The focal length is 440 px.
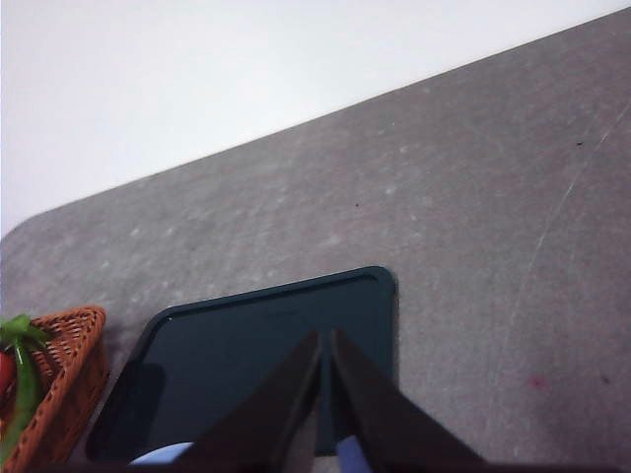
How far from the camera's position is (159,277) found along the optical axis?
1.814 ft

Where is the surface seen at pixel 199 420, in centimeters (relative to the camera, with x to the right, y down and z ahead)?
(-9.7, 14.5, 35.1)

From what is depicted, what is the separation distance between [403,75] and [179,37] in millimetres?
348

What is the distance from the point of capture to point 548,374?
0.278 m

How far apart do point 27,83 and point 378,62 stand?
59.2 cm

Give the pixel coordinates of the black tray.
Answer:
(257, 356)

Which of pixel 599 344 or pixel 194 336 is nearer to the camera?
pixel 599 344

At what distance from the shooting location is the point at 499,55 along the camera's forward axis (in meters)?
0.648

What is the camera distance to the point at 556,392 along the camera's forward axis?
0.881 ft

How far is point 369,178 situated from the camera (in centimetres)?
53.5

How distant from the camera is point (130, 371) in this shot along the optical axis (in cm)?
42.7

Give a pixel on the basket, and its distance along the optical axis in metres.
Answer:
[69, 364], 0.373 metres

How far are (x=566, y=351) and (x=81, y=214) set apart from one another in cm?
83.7

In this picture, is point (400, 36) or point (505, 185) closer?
point (505, 185)

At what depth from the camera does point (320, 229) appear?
0.493 metres

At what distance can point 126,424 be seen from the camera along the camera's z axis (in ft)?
1.248

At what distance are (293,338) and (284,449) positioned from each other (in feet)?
1.025

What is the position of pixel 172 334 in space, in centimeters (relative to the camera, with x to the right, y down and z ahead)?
(-15.2, 10.0, 44.9)

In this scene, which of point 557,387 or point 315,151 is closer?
point 557,387
